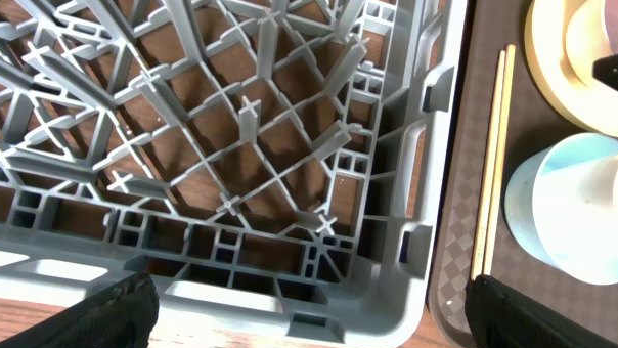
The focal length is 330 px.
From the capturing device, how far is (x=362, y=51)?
0.206m

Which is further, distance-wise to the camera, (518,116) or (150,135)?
(518,116)

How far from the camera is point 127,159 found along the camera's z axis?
0.247 m

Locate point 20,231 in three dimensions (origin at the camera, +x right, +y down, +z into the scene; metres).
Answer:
(-0.193, 0.039, 0.219)

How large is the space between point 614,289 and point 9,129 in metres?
0.520

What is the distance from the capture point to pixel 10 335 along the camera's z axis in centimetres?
22.4

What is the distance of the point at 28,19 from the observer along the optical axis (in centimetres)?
24.4

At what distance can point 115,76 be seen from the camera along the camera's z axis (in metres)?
0.247

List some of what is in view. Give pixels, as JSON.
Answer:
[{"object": "grey dish rack", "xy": [247, 119]}]

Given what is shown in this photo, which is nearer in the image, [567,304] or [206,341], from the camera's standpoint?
[206,341]

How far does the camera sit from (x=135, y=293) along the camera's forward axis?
0.293 feet

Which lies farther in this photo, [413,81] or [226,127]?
[226,127]

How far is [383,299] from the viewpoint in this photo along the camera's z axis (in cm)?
19.7

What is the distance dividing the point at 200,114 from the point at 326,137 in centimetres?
10.1

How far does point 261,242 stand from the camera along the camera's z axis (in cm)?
25.4

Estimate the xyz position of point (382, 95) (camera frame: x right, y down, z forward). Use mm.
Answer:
(61, -65, 278)

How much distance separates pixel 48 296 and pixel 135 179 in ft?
0.340

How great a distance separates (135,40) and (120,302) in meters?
0.237
